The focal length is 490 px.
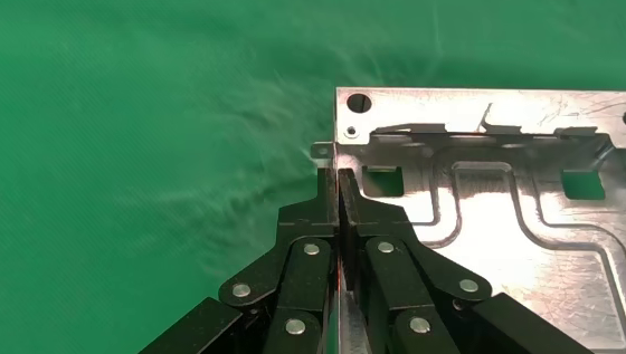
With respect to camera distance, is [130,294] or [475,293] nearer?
[475,293]

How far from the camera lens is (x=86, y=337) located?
0.565ft

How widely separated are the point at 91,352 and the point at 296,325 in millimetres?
118

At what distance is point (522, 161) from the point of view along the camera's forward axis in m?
0.166

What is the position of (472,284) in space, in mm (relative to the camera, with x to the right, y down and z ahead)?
(33, 22, 100)

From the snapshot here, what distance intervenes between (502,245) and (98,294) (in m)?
0.141

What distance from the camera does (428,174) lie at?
0.541 feet

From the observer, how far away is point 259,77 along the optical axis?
0.200 meters

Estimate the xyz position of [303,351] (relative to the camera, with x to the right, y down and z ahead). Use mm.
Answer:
(-2, 30, 83)

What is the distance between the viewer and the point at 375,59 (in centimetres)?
20.7

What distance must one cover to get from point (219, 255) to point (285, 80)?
0.075 meters

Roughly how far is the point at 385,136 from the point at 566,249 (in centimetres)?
6.8

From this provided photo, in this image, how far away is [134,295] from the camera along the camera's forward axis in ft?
0.579

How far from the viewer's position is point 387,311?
0.302 ft

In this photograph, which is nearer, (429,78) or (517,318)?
(517,318)

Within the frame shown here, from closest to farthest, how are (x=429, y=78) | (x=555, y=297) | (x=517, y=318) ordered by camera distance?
(x=517, y=318) < (x=555, y=297) < (x=429, y=78)

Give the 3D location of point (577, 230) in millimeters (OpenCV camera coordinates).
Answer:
(85, 17, 156)

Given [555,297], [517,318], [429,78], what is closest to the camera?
[517,318]

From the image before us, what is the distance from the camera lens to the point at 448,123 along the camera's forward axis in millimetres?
157

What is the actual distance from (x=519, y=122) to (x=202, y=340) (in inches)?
4.73

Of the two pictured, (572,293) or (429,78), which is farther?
(429,78)

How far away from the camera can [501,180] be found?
6.47 inches

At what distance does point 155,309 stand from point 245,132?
0.075 m
